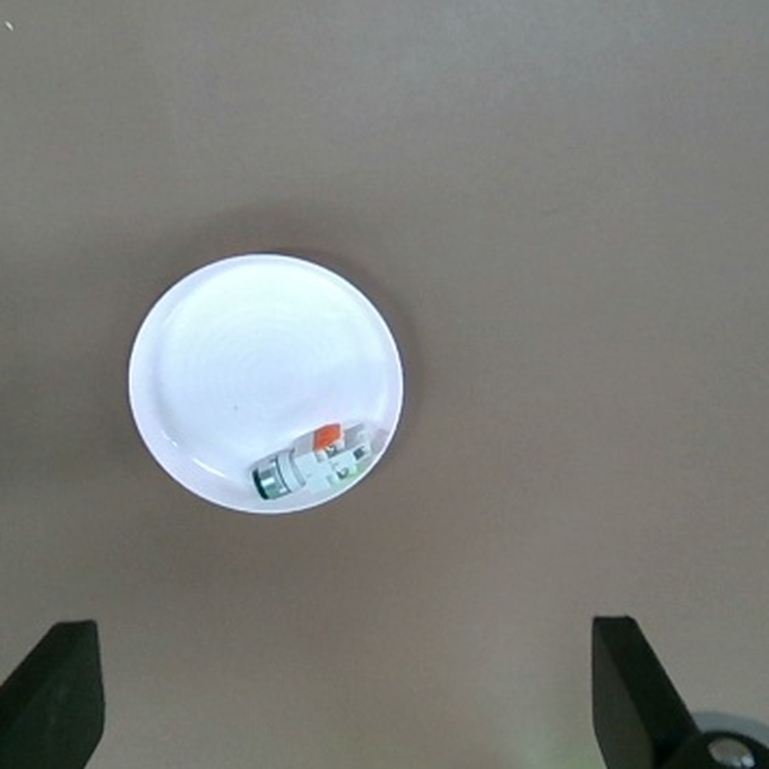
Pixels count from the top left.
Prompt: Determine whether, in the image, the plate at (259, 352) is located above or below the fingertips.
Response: Above.

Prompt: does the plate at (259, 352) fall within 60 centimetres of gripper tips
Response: Yes.

